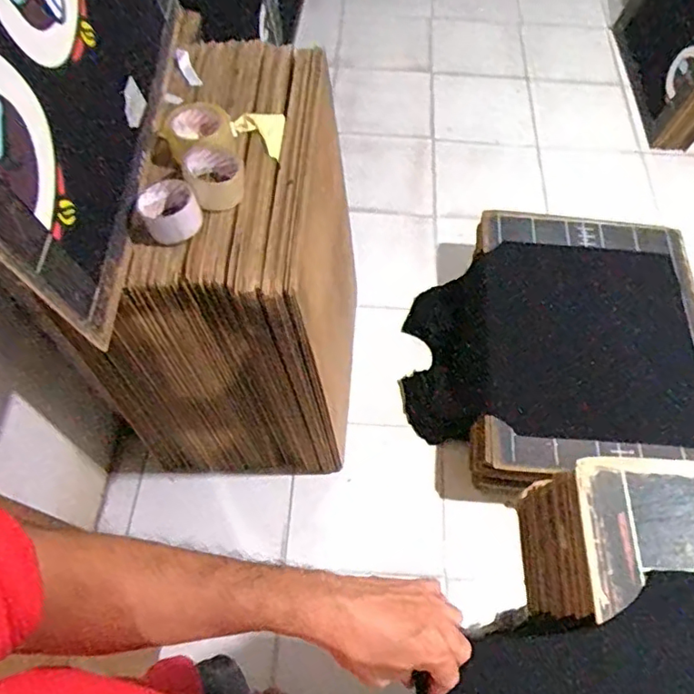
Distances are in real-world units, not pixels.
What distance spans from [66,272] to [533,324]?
1.295 metres

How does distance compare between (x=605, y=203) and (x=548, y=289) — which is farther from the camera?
(x=605, y=203)

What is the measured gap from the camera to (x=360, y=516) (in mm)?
1480

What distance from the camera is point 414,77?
98.56 inches

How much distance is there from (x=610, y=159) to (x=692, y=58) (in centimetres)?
43.7

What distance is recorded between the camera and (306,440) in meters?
1.393

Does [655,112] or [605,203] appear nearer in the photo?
[605,203]

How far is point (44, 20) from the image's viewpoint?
713 mm

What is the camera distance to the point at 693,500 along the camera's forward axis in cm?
54.8

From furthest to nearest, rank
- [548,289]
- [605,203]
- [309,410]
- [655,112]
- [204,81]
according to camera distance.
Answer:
[655,112] → [605,203] → [548,289] → [309,410] → [204,81]

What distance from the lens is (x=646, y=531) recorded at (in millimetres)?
531

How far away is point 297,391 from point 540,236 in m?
0.946

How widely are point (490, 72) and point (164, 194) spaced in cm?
198.8

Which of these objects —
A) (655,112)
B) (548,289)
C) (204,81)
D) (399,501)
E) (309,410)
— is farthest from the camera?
(655,112)

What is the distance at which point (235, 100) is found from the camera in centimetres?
108.2

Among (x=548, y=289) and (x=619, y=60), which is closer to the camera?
(x=548, y=289)

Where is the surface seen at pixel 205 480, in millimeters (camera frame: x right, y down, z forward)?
(-380, 360, 1525)

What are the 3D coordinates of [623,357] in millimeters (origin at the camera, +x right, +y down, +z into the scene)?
(769, 30, 1561)

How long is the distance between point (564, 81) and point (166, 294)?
218.8cm

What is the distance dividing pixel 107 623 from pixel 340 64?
2470mm

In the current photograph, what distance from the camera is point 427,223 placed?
6.667 ft

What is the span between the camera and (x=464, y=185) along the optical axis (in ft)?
7.410

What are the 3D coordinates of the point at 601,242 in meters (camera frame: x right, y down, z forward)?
(0.745, -0.302, 1.661)
